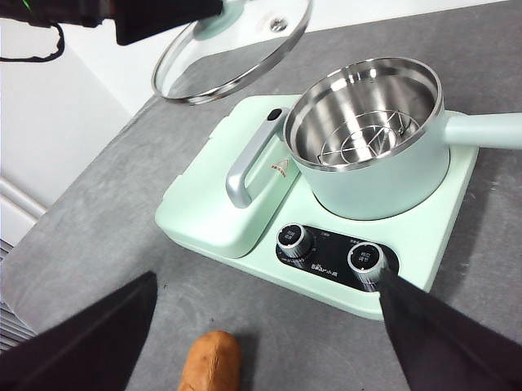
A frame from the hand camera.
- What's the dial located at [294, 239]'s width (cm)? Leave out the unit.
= 4
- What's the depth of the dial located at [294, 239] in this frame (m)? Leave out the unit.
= 0.38
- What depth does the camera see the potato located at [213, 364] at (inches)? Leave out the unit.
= 14
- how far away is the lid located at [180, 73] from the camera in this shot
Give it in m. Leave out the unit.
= 0.40
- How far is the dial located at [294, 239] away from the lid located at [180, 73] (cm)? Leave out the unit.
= 22
